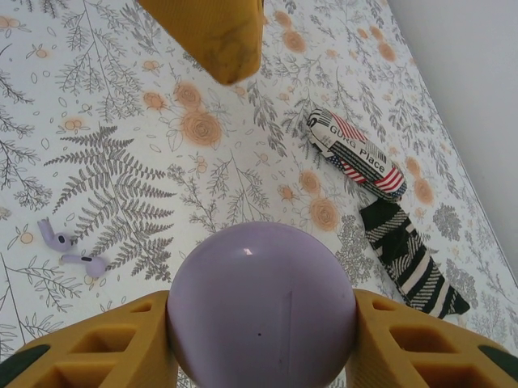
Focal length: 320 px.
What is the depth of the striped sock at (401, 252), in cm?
39.0
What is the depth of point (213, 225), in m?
0.317
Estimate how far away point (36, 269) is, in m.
0.243
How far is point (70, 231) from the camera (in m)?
0.262
